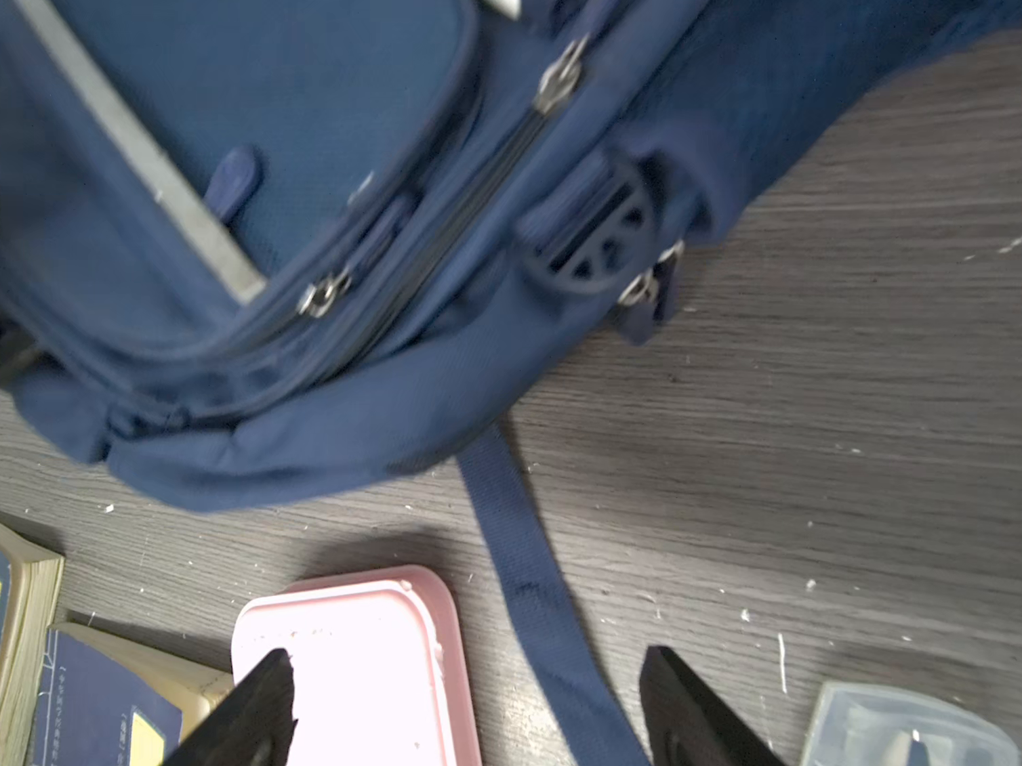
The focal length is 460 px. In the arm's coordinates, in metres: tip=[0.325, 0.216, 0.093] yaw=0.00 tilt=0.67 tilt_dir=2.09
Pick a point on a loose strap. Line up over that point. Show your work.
Loose strap: at (526, 563)
Going straight down, the gripper lands at: (560, 581)
Gap right in the picture ≈ -0.013 m
Gap up in the picture ≈ 0.005 m
Picture right, in the arm's axes = (cos(yaw), sin(yaw)) = (cos(0.00), sin(0.00)) = (1.000, 0.000)
Picture up, in the arm's axes = (-sin(yaw), cos(yaw)) = (0.000, 1.000)
Move = gap right * picture right + gap up * picture up = -0.013 * (1.000, 0.000) + 0.005 * (0.000, 1.000) = (-0.013, 0.005) m
New position = tip + move = (0.325, 0.216) + (-0.013, 0.005) = (0.312, 0.221) m
Distance to move = sqrt((-0.013)^2 + 0.005^2) = 0.014 m
Already lined up (within 0.02 m)? 0.014 < 0.02, so yes
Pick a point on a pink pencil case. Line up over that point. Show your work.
Pink pencil case: at (356, 689)
Going straight down, the gripper lands at: (560, 581)
Gap right in the picture ≈ -0.065 m
Gap up in the picture ≈ -0.034 m
Picture right, in the arm's axes = (cos(yaw), sin(yaw)) = (cos(0.00), sin(0.00)) = (1.000, 0.000)
Picture up, in the arm's axes = (-sin(yaw), cos(yaw)) = (0.000, 1.000)
Move = gap right * picture right + gap up * picture up = -0.065 * (1.000, 0.000) + (-0.034) * (0.000, 1.000) = (-0.065, -0.034) m
New position = tip + move = (0.325, 0.216) + (-0.065, -0.034) = (0.260, 0.182) m
Distance to move = sqrt((-0.065)^2 + (-0.034)^2) = 0.073 m
Already lined up (within 0.02 m)? 0.073 >= 0.02, so no
